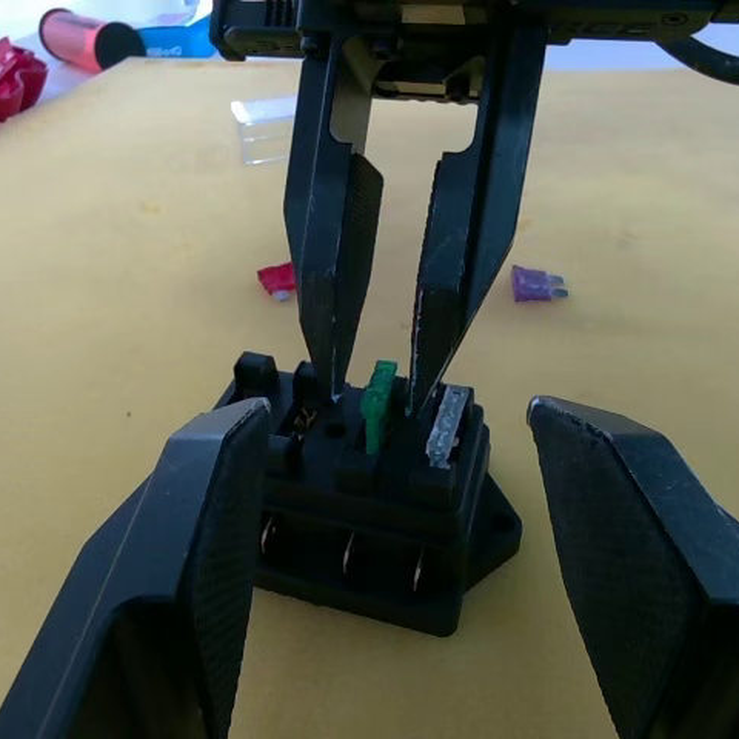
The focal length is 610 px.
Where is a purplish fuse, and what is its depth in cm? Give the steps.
Position in the image: (538, 284)
Edges: (511, 284), (564, 284)
Size in the image = 564 - 511 = 53 px
Actual size ≈ 2.0 cm
Depth = focal length × actual size / size in the image = 610 × 2.0 / 53 = 23.0 cm
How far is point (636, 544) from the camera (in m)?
0.065
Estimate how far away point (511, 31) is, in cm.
11.3
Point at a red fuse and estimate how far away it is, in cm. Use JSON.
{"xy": [276, 277], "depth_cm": 23.0}
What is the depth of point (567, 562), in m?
0.085
